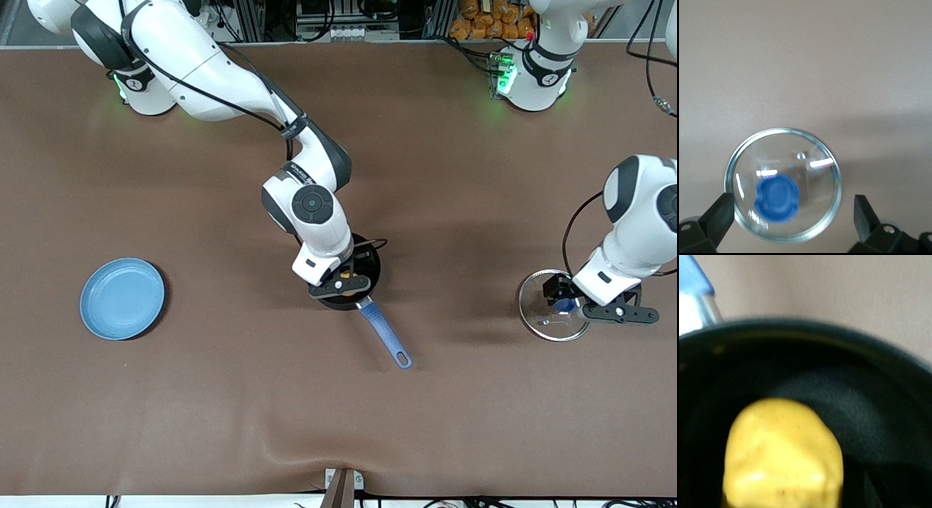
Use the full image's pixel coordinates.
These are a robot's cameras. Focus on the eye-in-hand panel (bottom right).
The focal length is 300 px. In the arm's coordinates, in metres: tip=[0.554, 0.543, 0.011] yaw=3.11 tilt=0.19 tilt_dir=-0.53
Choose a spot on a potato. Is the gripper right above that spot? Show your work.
Potato: pixel (781, 468)
Going straight down, the gripper lands at: (777, 476)
Gap right in the image ≈ 0.011 m
Gap up in the image ≈ 0.019 m
Image right, in the arm's axes = (cos(yaw), sin(yaw)) = (cos(3.11), sin(3.11)) = (-1.000, 0.032)
Image up, in the arm's axes = (-sin(yaw), cos(yaw)) = (-0.032, -1.000)
Move = gap right × image right + gap up × image up = 0.011 × (-1.000, 0.032) + 0.019 × (-0.032, -1.000) = (-0.012, -0.019) m
Goal = tip + move = (0.554, 0.543) + (-0.012, -0.019) = (0.542, 0.524) m
Distance to move = √((-0.012)² + (-0.019)²) = 0.022 m
Lined up (within 0.02 m)? 0.022 ≥ 0.02, so no
